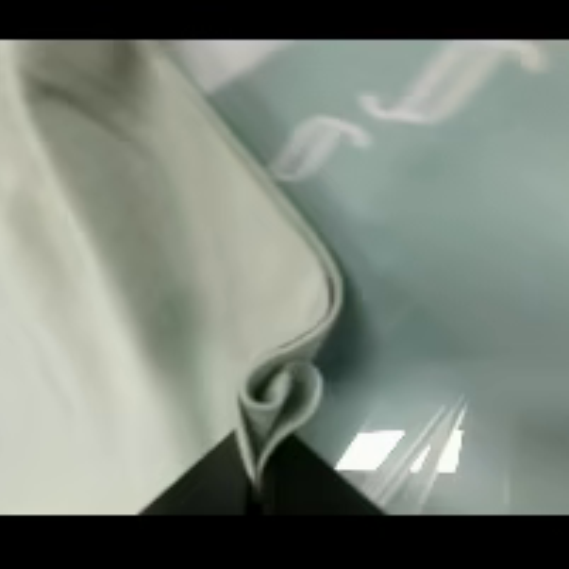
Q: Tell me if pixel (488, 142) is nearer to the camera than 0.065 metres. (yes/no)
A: no
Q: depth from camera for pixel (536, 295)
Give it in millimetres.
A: I'd estimate 134 millimetres.
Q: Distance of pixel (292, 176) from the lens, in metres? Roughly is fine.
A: Around 0.16 metres.
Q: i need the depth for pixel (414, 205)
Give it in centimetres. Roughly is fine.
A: It's 14 centimetres away.
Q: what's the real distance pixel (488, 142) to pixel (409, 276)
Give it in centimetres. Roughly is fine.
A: About 4 centimetres.
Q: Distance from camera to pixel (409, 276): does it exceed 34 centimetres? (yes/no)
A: no
